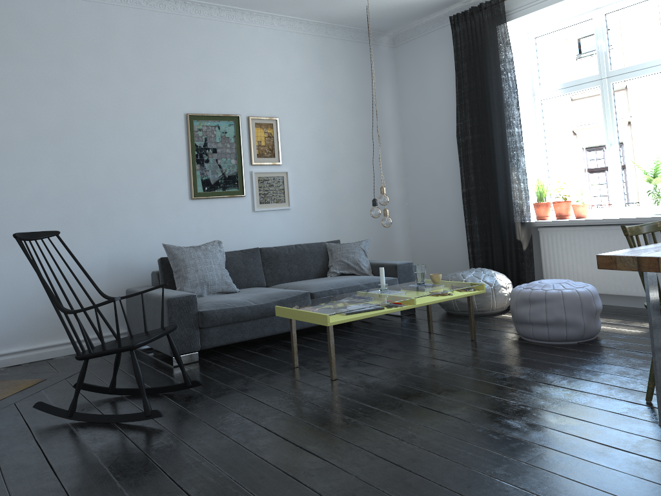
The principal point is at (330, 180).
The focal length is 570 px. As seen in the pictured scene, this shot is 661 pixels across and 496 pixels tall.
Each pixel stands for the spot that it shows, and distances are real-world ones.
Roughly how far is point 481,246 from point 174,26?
12.2 feet

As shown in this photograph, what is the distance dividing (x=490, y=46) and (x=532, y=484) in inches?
178

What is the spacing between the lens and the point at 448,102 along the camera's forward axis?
6.35 meters

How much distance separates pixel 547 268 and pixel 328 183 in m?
2.40

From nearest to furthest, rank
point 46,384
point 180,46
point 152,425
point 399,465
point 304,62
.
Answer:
point 399,465, point 152,425, point 46,384, point 180,46, point 304,62

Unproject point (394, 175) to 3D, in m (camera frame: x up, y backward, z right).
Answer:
(0.06, -6.84, 0.77)

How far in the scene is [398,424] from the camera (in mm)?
2592

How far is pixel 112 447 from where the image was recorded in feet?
8.42

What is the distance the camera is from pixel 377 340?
4.30 meters

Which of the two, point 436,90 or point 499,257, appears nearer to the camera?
point 499,257

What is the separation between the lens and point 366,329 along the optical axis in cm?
474

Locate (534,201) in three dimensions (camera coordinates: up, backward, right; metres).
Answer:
(-0.22, -5.86, 2.10)

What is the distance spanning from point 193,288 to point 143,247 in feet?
2.64

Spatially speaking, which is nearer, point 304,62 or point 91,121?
point 91,121

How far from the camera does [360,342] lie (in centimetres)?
428

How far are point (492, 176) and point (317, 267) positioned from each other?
6.49 ft

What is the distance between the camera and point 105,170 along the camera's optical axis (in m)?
4.91

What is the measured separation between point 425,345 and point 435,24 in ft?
12.6

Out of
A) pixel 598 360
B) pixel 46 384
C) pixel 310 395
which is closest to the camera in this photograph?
pixel 310 395

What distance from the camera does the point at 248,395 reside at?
3189 mm

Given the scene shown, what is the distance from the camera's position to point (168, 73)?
5.31 m

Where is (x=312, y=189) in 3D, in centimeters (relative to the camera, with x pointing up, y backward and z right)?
(-10, -614, -19)

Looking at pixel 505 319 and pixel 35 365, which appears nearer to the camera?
pixel 35 365
